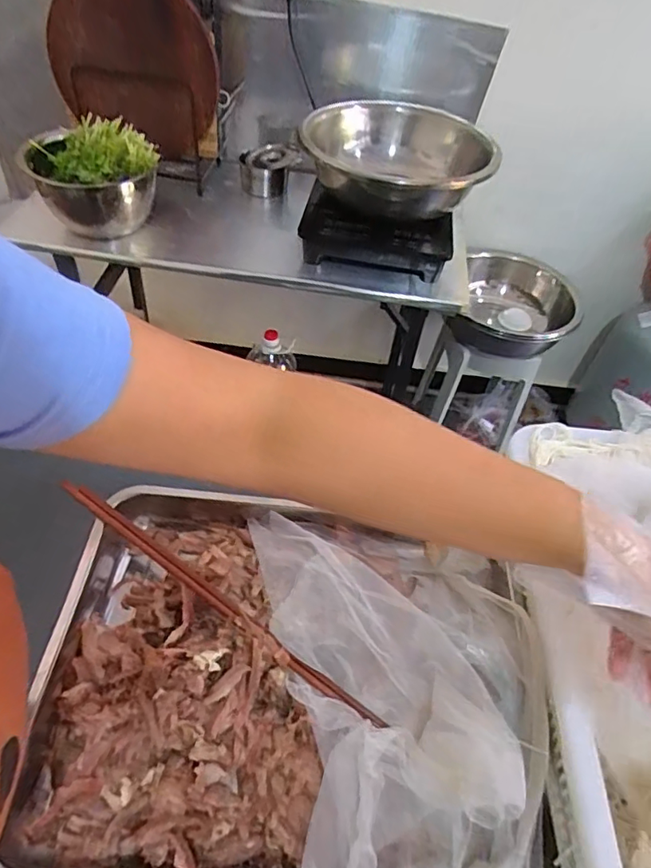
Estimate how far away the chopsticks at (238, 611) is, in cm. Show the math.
Edge pixels: (68, 482), (373, 724)
True size ~ 37.0 cm
Size in the image = sqrt((373 - 68)**2 + (724 - 482)**2) = 389 px
Focal length ~ 540 px
Depth = focal length * true size / size in the image = 540 * 37.0 / 389 = 51.4 cm
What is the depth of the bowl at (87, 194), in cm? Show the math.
Edge pixels: (16, 159), (159, 159)
True size ~ 29.5 cm
Size in the image = 159 - 16 = 143 px
Depth = focal length * true size / size in the image = 540 * 29.5 / 143 = 111.4 cm
